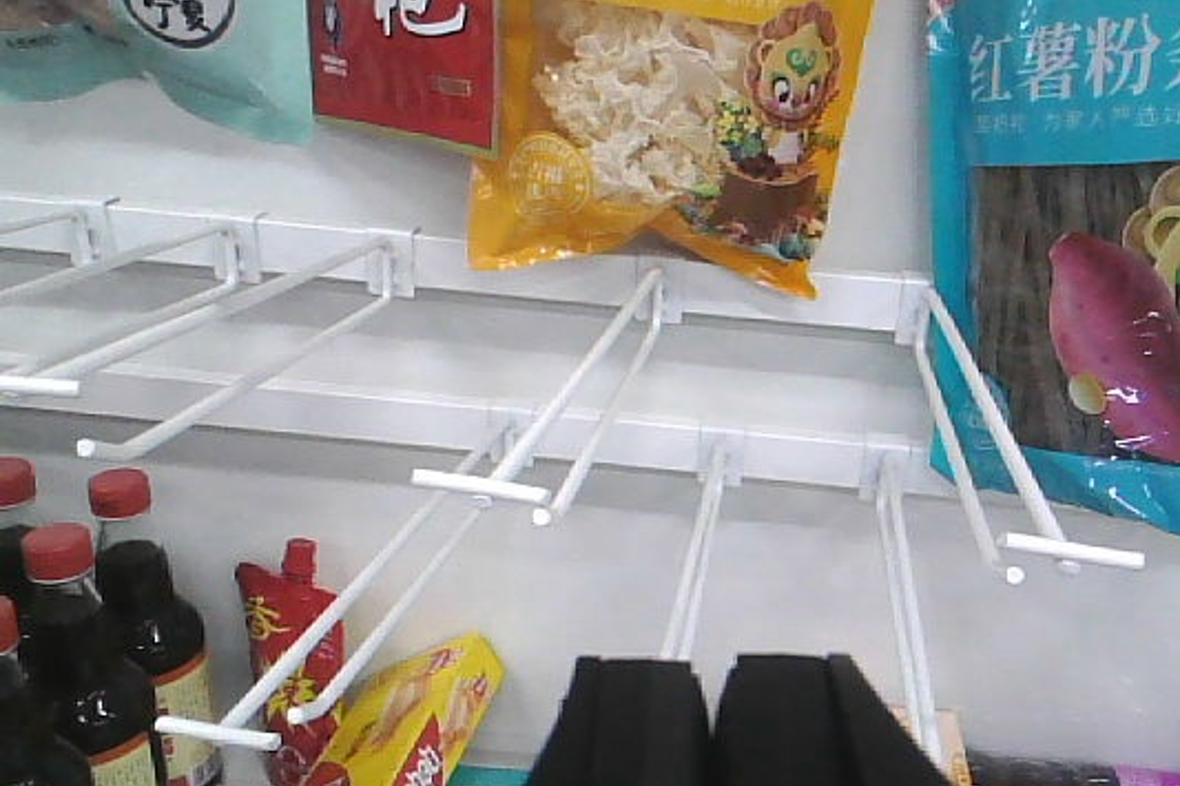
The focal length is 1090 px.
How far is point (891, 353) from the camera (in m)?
0.607
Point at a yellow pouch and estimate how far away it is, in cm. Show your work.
Location: (680, 78)
Edge pixels: (504, 93), (844, 121)
Apparent size = √((844 - 504)² + (121 - 93)²) = 341 px
Actual size ≈ 16.1 cm
Depth = focal length · actual size / apparent size = 1090 · 16.1 / 341 = 51.5 cm
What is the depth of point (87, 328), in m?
0.648
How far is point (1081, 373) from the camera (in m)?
0.498
